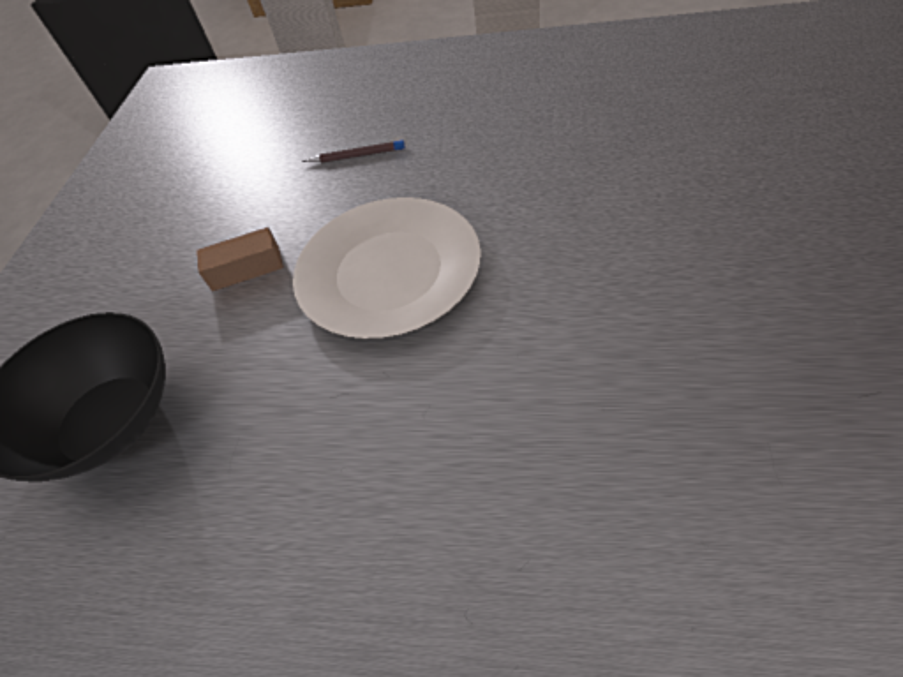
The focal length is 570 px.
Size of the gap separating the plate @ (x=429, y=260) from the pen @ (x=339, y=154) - 9.9 cm
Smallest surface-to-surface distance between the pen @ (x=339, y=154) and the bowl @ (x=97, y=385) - 27.5 cm
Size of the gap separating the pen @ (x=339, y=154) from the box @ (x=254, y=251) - 13.3 cm
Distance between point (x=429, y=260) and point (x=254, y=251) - 16.7 cm
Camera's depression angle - 53 deg
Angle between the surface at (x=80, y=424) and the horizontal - 0 deg
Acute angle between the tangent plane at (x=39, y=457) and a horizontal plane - 48 deg
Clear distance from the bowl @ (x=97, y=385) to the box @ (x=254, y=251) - 7.7 cm
